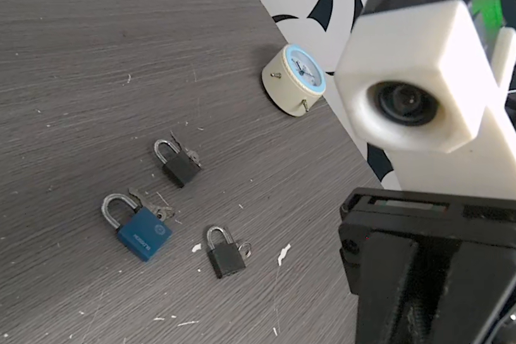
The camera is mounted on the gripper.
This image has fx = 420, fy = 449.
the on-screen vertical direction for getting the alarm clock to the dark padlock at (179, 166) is down
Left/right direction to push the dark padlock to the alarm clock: right.
